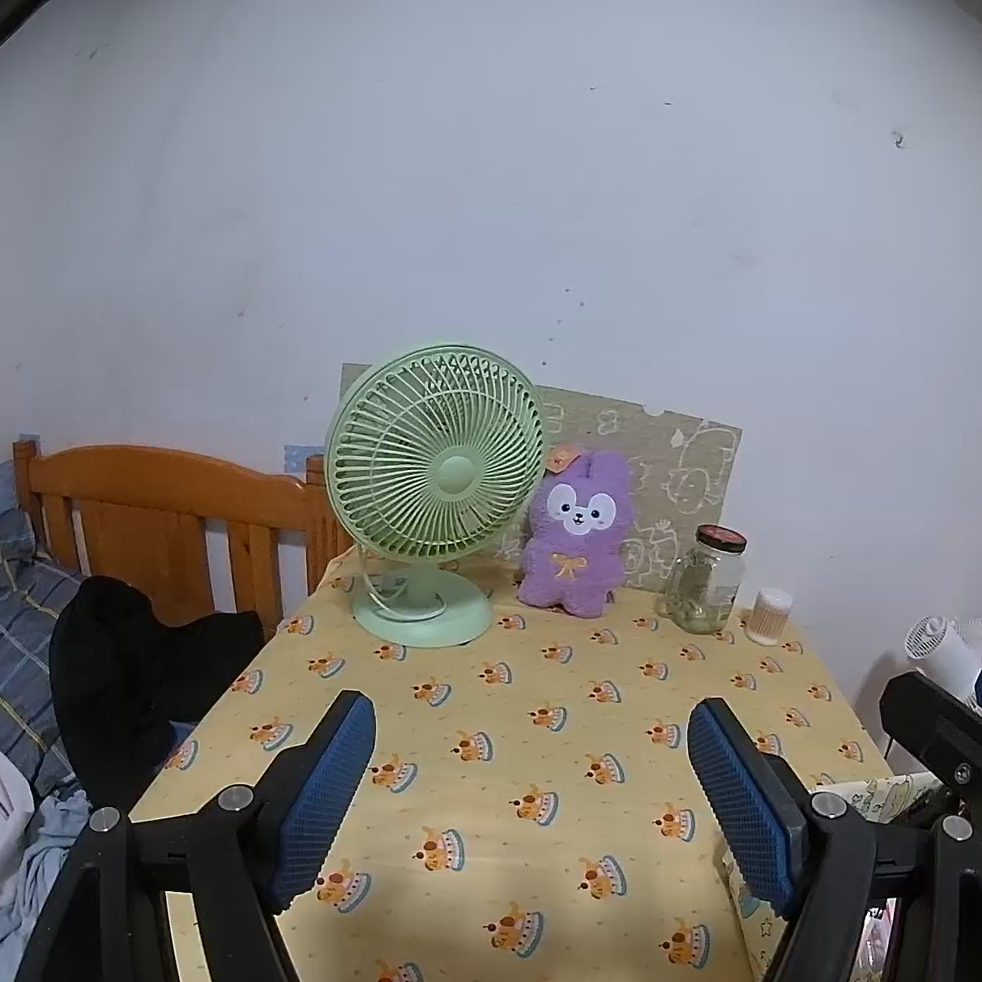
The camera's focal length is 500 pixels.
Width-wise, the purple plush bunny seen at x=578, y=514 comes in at 125 mm.
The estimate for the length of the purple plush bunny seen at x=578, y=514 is 216 mm.
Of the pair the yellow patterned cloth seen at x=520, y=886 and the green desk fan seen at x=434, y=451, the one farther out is the green desk fan.
